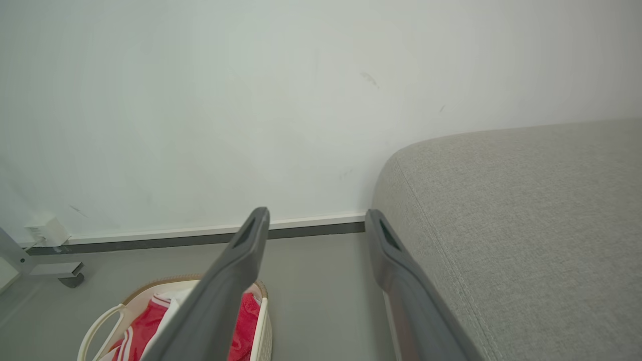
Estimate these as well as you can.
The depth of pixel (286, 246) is 29.4in.
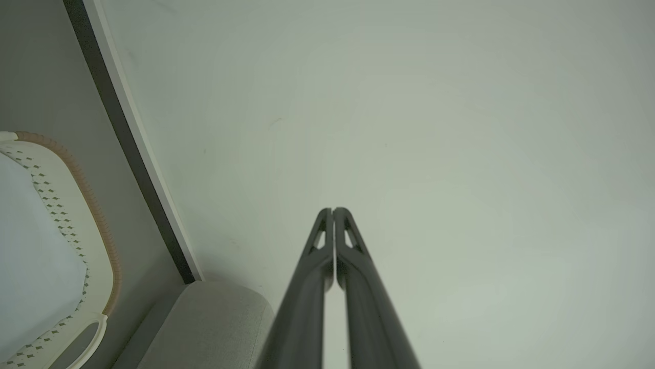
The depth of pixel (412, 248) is 28.4in.
